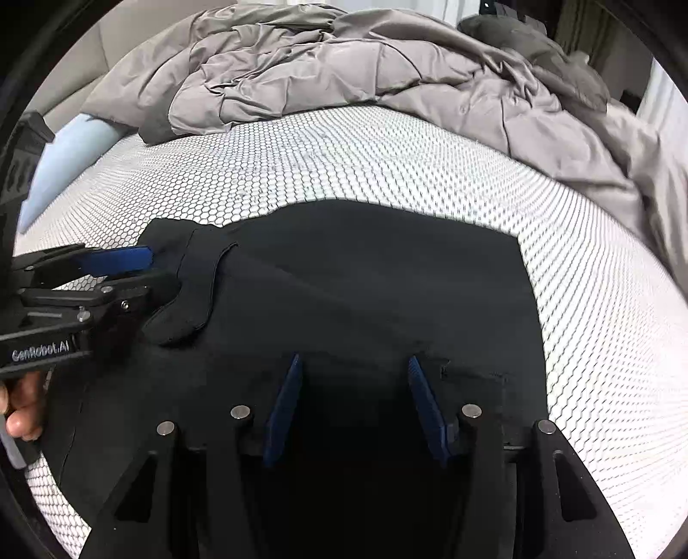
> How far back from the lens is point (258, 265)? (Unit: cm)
About 14.8 cm
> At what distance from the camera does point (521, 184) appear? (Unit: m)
About 0.262 m
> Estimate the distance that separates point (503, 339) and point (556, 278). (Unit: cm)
About 9.9 cm
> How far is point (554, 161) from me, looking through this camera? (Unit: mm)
About 276 mm
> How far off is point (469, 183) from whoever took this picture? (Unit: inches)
About 9.6 in
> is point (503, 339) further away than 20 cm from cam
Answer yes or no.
No
